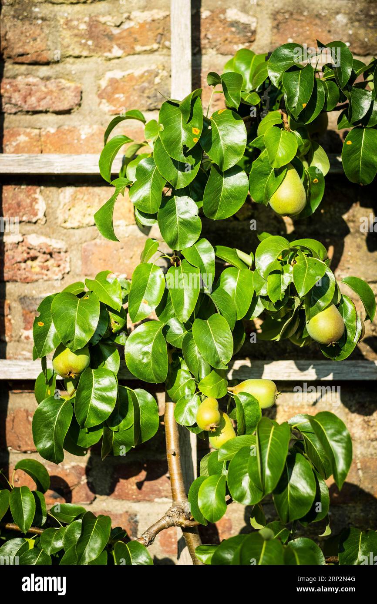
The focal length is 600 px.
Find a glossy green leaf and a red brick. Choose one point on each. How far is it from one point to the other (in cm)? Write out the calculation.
Glossy green leaf: pixel (51, 427), depth: about 78.0 cm
Red brick: pixel (115, 34), depth: about 93.0 cm
Difference across the image: about 58.7 cm
Depth difference = 93.0 - 78.0 = 15.0 cm
Straight-line distance = sqrt(difference across the image^2 + depth difference^2) = sqrt(58.7^2 + 15.0^2) = 60.6 cm
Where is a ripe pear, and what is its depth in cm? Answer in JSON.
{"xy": [289, 194], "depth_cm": 74.5}
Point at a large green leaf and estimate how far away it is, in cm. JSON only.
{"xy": [334, 443], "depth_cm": 65.2}
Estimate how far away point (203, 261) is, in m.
0.744
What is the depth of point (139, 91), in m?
0.926
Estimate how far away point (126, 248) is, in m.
0.926
